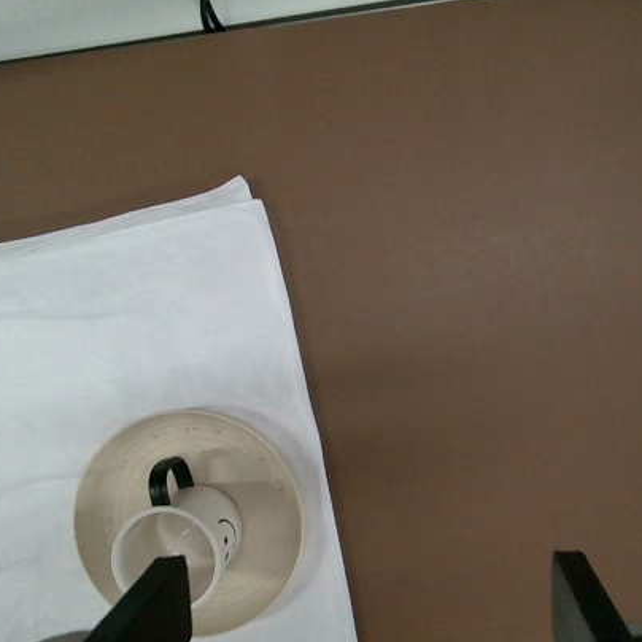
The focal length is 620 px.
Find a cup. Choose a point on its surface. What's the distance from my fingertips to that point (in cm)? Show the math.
Where the fingertips would meet: at (371, 564), depth ≈ 16.4 cm
Cup: at (174, 529), depth ≈ 61.5 cm
Forward = object depth - fingertip depth = 61.5 - 16.4 = 45.1 cm
Right of the fingertips ≈ -22.9 cm
Down from the fingertips ≈ 13.0 cm
Distance = √(forward² + right² + down²) = √(45.1² + (-22.9)² + 13.0²) = 52.2 cm
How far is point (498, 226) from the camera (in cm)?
60.2
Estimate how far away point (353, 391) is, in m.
0.613
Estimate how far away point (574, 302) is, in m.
0.603
